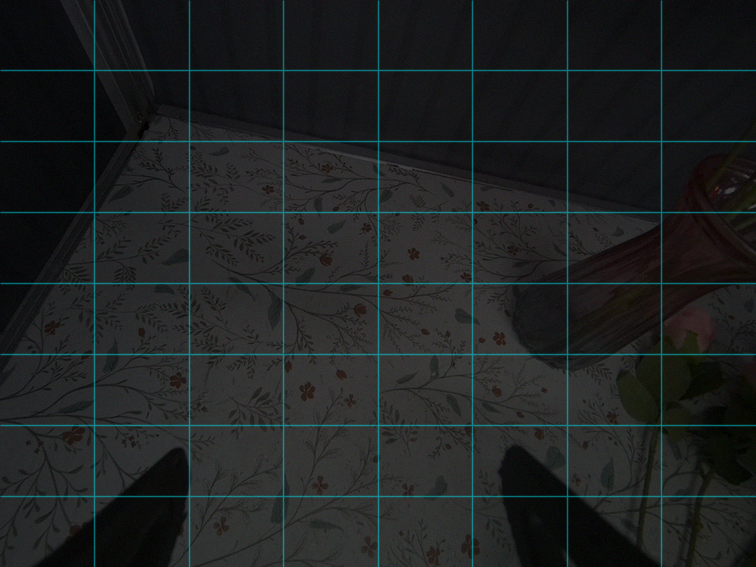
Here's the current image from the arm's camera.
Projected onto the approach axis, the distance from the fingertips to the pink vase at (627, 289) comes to 17.9 cm.
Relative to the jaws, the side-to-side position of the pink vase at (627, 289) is 24.7 cm right.
